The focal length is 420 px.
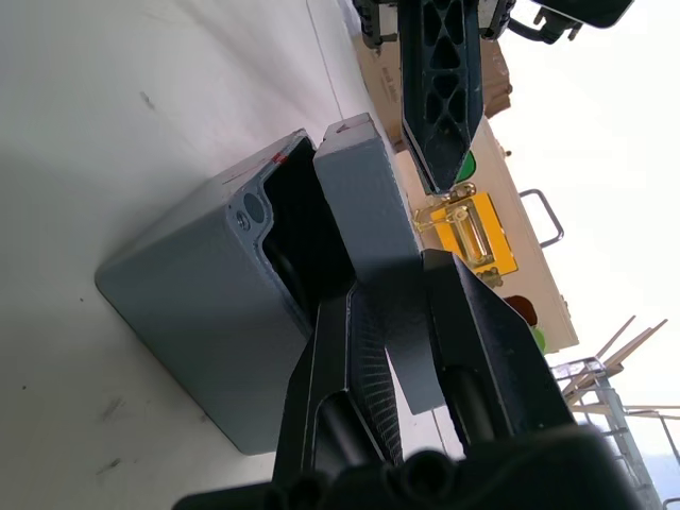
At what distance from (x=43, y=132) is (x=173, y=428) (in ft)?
0.242

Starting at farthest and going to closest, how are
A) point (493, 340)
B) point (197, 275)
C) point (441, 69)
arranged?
point (441, 69) → point (197, 275) → point (493, 340)

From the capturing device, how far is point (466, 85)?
141 millimetres

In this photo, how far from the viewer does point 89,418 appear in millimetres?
81

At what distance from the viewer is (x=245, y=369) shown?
0.338 feet

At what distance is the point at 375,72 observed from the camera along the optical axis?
1.893 feet

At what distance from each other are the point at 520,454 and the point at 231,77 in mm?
185

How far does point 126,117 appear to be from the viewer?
0.112 m

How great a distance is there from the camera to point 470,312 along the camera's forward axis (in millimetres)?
67

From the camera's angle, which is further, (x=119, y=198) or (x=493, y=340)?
(x=119, y=198)

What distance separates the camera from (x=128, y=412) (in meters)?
0.090

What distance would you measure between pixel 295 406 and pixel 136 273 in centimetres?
4.7

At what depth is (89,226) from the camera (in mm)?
92

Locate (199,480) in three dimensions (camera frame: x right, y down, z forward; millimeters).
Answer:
(-36, 59, 107)

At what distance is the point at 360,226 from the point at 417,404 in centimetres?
5.2

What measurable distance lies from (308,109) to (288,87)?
0.158 feet

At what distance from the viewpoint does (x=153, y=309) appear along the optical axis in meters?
0.092

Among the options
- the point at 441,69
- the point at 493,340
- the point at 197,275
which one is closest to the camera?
the point at 493,340

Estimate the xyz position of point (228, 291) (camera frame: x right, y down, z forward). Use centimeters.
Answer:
(-2.4, 0.8, 9.0)

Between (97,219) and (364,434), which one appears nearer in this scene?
(364,434)

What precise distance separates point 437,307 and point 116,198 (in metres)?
0.081

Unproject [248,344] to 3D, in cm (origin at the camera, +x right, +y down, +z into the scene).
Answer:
(-2.1, 2.2, 9.7)

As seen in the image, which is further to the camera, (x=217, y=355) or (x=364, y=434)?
(x=217, y=355)
